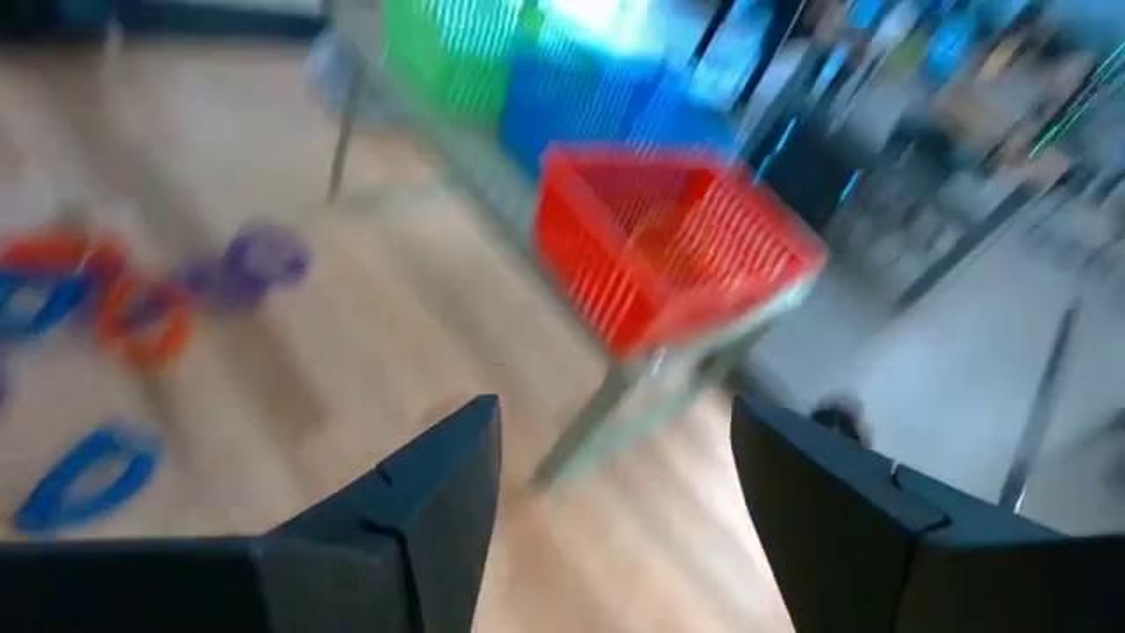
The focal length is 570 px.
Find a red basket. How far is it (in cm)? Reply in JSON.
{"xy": [674, 245], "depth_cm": 39.5}
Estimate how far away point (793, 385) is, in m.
2.104
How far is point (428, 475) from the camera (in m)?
0.071
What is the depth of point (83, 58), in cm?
49.3
